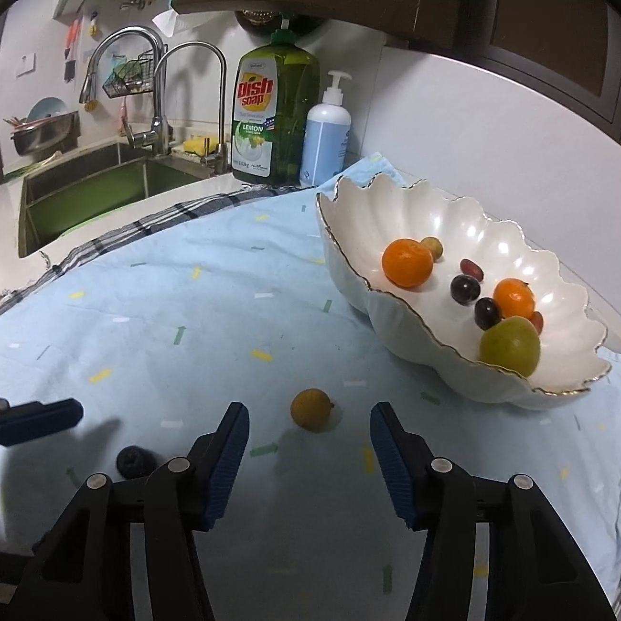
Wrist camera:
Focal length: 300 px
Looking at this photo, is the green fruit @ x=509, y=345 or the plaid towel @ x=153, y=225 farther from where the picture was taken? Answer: My answer is the plaid towel.
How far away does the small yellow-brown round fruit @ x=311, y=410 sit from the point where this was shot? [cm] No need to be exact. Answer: 15 cm.
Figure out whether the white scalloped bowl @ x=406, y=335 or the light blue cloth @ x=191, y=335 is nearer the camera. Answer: The white scalloped bowl sits closer.
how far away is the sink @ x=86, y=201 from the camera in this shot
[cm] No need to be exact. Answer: I'd say 50 cm.
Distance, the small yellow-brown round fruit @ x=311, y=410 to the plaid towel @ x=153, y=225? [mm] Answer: approx 271 mm
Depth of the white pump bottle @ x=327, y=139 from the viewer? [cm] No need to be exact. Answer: It's roughly 33 cm from the lens.
